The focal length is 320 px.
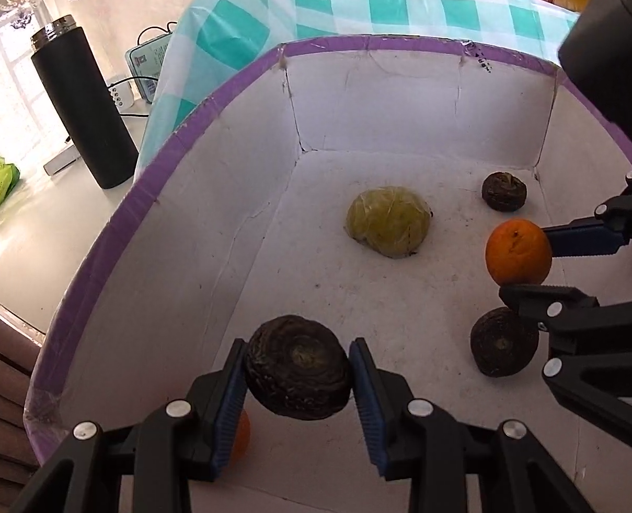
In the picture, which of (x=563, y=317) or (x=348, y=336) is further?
(x=348, y=336)

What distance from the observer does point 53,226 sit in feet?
1.00

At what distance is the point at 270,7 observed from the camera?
273 mm

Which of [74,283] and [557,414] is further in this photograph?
[557,414]

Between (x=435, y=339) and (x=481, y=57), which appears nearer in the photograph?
(x=435, y=339)

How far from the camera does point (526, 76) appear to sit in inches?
7.75

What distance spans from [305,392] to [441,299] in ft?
0.44

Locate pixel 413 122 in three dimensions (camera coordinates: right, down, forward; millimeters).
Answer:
(90, -124, 270)

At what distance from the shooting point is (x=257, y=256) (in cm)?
24.3

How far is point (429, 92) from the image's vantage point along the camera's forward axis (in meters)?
0.24

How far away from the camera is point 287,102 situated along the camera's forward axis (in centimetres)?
26.4

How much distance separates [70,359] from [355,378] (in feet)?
0.35

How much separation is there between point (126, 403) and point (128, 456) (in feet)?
0.24

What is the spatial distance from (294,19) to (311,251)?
314 mm

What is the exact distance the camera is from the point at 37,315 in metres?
0.21

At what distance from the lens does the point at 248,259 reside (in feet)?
0.77

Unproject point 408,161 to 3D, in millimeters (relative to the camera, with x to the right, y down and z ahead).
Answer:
(88, -90, 288)
